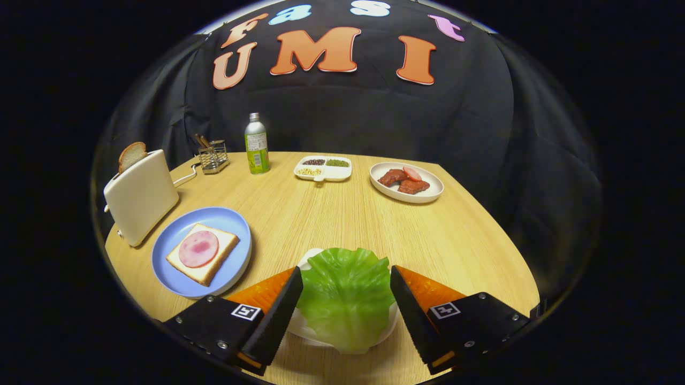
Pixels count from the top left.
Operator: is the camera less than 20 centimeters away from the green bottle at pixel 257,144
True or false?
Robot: false
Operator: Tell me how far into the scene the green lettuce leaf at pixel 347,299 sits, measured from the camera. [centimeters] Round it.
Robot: about 15 centimeters
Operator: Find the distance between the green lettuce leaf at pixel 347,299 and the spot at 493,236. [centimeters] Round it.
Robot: about 36 centimeters
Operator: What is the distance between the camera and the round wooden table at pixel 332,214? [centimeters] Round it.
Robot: about 34 centimeters
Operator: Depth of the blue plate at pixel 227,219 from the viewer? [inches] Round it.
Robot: about 10 inches
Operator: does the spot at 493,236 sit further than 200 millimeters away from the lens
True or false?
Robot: true
